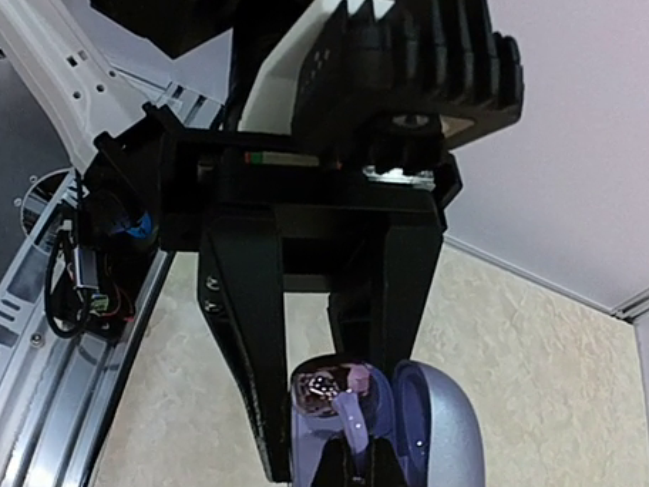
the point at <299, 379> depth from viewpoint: 10cm
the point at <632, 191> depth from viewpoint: 55cm
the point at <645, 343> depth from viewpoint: 69cm
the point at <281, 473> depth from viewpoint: 13cm
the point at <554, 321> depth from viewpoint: 62cm
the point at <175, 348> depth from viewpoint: 40cm
